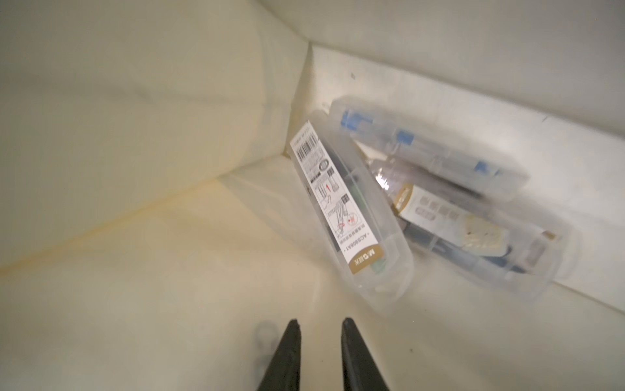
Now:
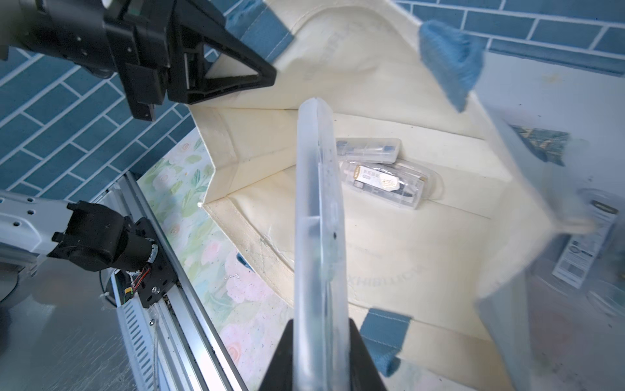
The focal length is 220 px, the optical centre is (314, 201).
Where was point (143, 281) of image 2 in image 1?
out of view
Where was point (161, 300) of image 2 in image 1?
out of view
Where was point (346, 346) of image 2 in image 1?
moved
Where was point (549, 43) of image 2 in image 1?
out of view
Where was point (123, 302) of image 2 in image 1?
out of view
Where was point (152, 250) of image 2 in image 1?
out of view
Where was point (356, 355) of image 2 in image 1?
on the gripper
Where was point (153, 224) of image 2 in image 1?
out of view
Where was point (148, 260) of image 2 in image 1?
out of view
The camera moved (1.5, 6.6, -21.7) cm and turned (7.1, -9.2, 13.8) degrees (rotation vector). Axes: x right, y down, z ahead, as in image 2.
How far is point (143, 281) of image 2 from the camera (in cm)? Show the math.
In image 1: out of view, so can't triangulate
Estimated depth ~ 43.3 cm
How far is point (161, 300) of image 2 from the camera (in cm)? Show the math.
In image 1: out of view, so can't triangulate
Estimated depth ~ 40.9 cm
